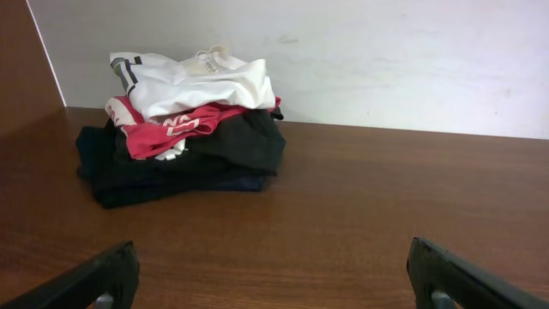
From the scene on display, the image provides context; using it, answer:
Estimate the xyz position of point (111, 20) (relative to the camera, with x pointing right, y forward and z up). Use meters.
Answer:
(-0.335, 0.564, 0.277)

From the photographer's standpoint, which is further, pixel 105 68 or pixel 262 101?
pixel 105 68

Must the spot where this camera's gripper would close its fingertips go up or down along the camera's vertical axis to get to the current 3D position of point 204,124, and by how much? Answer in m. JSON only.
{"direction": "up", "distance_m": 0.075}

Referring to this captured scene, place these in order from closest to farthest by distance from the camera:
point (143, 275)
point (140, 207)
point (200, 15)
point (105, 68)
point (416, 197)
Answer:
point (143, 275), point (140, 207), point (416, 197), point (200, 15), point (105, 68)

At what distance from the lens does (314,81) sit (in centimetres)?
58.6

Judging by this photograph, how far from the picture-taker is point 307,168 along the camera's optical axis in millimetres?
463

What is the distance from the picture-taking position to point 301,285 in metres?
0.28

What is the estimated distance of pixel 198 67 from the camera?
17.58 inches

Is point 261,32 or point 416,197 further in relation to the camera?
point 261,32

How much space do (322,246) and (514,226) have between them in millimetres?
262

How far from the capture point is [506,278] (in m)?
0.29

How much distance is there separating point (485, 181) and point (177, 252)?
1.564 ft

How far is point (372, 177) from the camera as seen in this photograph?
45.0 centimetres

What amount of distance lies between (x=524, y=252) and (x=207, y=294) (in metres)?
0.36

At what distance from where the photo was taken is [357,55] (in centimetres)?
55.4

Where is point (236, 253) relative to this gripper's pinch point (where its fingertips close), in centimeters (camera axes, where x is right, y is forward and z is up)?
(-4.2, 21.2, -7.5)

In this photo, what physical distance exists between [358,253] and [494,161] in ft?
1.24

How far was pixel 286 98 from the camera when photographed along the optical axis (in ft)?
2.00

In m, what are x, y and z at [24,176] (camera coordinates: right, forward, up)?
(-0.380, 0.417, -0.032)

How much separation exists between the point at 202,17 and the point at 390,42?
1.220 ft

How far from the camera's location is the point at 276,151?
390 mm

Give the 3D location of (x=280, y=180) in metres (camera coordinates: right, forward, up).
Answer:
(0.007, 0.431, -0.039)

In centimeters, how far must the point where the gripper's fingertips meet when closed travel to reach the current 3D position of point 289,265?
21.7

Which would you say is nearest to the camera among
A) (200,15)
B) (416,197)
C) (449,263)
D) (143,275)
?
(449,263)

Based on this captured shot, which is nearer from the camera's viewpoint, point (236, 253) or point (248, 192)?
point (236, 253)

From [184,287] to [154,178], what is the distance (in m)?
0.15

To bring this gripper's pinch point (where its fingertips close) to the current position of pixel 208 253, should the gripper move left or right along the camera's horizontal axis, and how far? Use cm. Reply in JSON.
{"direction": "left", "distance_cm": 7.3}
